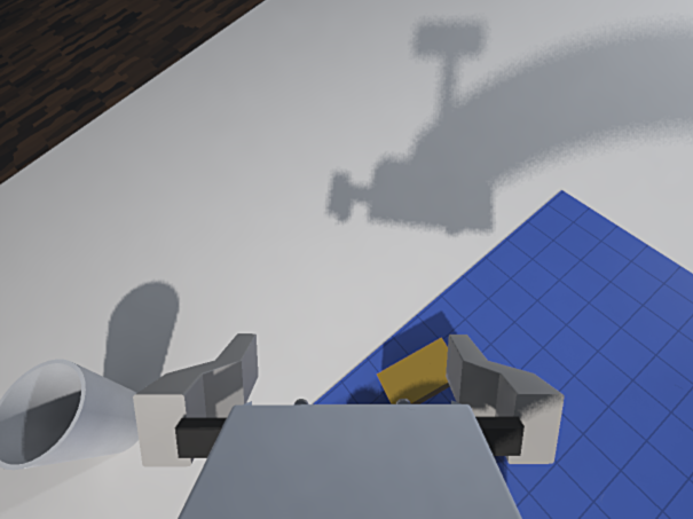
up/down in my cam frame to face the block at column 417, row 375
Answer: Needs to go down.
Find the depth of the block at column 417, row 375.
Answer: Its depth is about 0.284 meters.
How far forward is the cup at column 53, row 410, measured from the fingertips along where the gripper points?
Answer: 0.102 meters more.
